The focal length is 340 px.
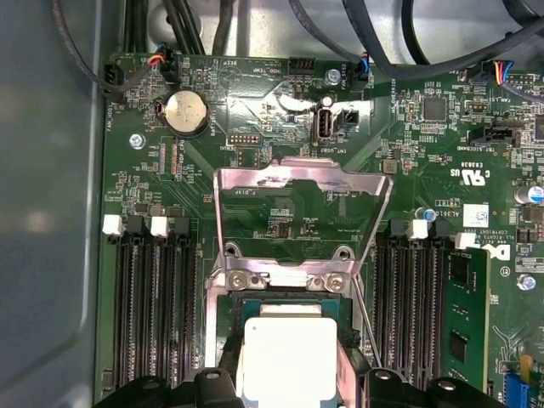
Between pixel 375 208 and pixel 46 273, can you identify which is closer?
pixel 46 273

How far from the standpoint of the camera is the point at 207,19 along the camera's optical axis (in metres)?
0.183

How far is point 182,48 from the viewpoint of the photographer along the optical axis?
0.176 m

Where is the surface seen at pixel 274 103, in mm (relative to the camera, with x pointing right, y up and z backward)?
(2, 52, -166)

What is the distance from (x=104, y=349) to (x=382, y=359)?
0.134m

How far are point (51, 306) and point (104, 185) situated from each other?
0.059 m

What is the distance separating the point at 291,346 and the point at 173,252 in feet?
0.226

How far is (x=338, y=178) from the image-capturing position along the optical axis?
16.6cm

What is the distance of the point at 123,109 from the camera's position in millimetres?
163

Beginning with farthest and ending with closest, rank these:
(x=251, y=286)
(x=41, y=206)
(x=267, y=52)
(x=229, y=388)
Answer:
(x=267, y=52), (x=251, y=286), (x=41, y=206), (x=229, y=388)

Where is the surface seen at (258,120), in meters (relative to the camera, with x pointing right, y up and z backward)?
(-0.006, 0.043, -0.166)

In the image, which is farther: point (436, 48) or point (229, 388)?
point (436, 48)

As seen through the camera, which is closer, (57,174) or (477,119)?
(57,174)

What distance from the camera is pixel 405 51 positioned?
0.596 feet

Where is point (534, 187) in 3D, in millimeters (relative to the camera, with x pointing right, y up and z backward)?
(127, 10, -161)

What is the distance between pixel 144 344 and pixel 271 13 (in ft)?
0.598

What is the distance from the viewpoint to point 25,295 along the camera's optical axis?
0.116 metres

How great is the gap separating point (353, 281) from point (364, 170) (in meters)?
0.055

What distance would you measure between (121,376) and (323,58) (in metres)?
0.189

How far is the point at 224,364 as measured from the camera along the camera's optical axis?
117 mm

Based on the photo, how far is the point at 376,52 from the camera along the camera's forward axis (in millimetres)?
137

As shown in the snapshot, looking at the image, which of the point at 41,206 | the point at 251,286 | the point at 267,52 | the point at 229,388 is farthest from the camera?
the point at 267,52

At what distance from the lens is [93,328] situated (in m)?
0.159
